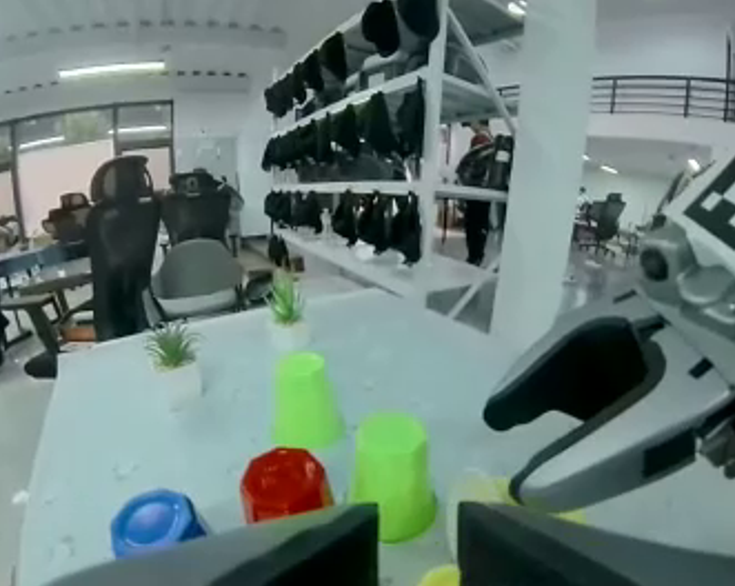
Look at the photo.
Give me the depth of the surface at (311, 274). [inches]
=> Its depth is about 155in.
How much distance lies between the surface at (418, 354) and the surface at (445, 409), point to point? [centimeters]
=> Close to 14cm.
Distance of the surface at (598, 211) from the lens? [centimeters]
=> The camera is 510cm from the surface at (598, 211).
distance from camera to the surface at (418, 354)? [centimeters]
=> Close to 48cm.
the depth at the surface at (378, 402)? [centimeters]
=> Close to 36cm.
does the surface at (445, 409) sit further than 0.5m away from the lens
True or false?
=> False
